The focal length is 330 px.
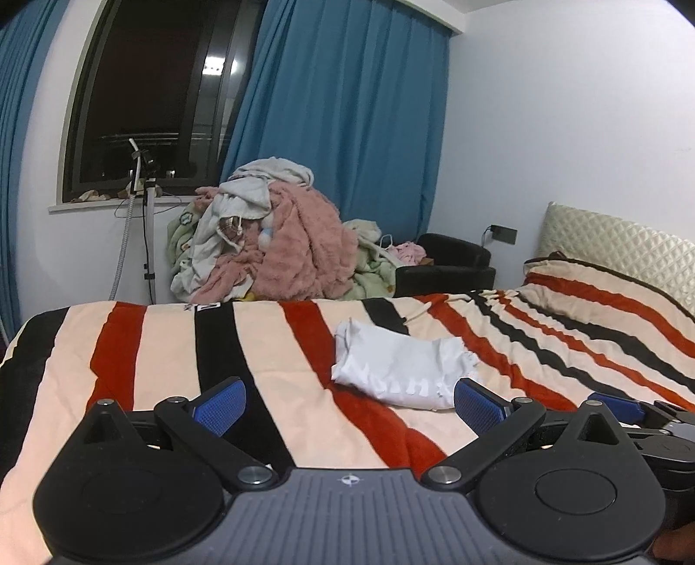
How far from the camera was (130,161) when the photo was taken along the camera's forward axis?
142.8cm

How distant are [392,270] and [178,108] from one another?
1.585 meters

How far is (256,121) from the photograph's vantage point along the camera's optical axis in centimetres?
154.9

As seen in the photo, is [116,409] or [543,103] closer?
[116,409]

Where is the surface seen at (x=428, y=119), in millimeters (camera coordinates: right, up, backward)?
(561, 1352, -2063)

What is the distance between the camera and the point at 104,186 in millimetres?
1367

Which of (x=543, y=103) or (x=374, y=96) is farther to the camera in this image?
(x=374, y=96)

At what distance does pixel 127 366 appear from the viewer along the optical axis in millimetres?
449

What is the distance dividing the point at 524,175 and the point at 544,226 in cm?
38.1

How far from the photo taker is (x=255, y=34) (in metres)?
1.445

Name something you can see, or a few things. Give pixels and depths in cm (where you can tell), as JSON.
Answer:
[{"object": "small black-and-white tag", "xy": [208, 306], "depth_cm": 70.9}, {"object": "black armchair", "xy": [451, 265]}, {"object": "bed", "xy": [165, 347], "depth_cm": 53.6}, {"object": "hose", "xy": [125, 242], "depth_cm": 126.7}]

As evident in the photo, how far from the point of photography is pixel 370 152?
1959 millimetres

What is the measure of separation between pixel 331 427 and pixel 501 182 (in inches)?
73.07

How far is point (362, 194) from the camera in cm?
203.7

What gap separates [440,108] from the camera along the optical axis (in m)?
2.059

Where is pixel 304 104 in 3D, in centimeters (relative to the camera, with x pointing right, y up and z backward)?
(-27.9, 115.7, -161.5)

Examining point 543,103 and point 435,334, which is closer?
point 435,334

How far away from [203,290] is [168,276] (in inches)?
16.37
